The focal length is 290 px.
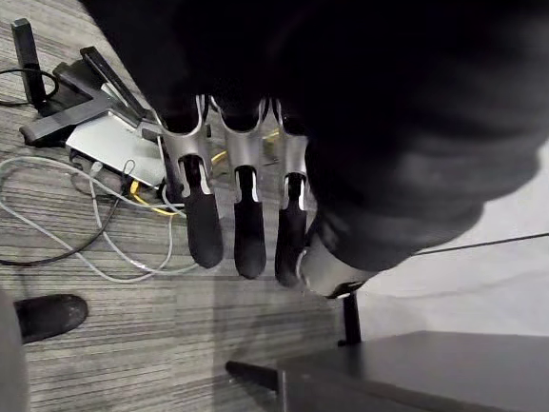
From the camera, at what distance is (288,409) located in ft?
1.354

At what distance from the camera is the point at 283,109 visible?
0.074 meters

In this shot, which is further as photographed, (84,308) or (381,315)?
(381,315)

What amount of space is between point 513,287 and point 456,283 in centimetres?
10.8

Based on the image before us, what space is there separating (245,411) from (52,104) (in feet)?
2.397

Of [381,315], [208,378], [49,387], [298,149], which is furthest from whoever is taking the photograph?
[381,315]

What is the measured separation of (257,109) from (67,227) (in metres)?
0.570

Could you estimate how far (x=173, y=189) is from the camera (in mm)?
611

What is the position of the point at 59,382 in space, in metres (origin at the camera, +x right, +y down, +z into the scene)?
(-0.345, 0.283, 0.452)

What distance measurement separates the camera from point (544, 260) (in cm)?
54.7

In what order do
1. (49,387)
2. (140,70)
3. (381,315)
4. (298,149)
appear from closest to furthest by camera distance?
(140,70) < (298,149) < (49,387) < (381,315)

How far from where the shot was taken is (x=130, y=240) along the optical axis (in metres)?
0.575

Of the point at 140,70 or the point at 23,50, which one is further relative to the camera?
the point at 23,50

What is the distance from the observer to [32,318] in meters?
0.433

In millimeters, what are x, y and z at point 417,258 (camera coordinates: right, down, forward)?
(373, 138, 736)

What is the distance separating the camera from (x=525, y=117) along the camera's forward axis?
40 millimetres

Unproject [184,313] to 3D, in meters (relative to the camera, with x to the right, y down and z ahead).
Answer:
(-0.190, 0.227, 0.597)

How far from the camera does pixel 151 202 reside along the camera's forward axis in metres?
0.615

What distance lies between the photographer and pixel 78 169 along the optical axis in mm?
557

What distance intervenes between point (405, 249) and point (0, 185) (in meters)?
0.637

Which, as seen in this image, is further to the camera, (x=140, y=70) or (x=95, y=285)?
(x=95, y=285)

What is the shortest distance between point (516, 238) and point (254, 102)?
730mm

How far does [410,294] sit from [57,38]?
0.982 meters
